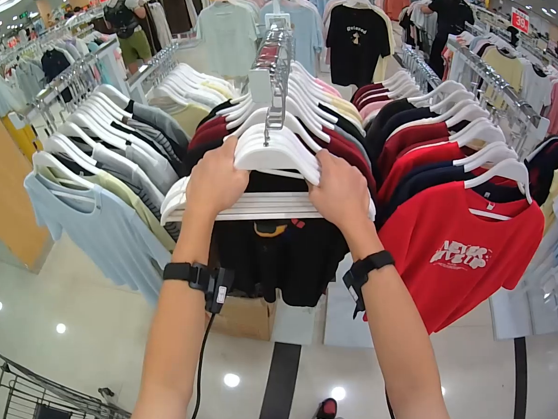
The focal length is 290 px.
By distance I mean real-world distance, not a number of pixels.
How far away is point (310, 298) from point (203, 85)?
829 millimetres

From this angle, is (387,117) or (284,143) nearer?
(284,143)

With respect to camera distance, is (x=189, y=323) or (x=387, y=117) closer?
(x=189, y=323)

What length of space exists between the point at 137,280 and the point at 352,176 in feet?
2.07

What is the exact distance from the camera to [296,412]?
1.16 m

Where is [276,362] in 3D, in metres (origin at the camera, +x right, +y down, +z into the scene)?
(0.019, 0.765, 1.321)

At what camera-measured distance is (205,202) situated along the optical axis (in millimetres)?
387

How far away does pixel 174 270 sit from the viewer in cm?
35.4

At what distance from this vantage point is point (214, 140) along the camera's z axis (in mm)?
564

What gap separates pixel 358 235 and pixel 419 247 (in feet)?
0.87

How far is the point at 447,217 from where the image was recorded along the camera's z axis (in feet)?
1.67

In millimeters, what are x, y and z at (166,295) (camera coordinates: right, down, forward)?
(-144, 112, 342)

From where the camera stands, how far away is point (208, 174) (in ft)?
1.31

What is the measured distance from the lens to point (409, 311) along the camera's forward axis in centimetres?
34.6

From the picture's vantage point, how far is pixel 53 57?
1.63 meters

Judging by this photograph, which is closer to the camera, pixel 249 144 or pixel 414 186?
pixel 249 144

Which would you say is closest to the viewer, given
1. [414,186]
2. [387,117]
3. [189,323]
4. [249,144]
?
[189,323]

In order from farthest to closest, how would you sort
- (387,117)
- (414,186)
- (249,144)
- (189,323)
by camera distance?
(387,117)
(414,186)
(249,144)
(189,323)

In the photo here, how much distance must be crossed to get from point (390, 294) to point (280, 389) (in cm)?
116.0

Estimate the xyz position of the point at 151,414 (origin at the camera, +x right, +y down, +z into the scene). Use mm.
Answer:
(-134, 236, 244)

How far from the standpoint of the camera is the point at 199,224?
0.38 m

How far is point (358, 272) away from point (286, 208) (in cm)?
17.0

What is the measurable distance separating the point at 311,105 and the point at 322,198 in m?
0.23
